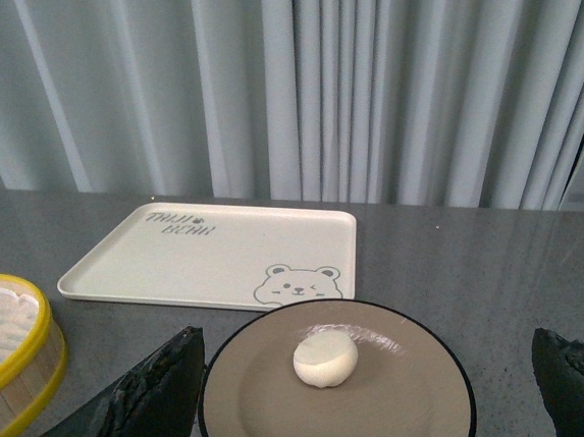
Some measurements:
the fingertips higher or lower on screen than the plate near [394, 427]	higher
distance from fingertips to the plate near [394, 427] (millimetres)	273
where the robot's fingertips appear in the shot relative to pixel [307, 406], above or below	above
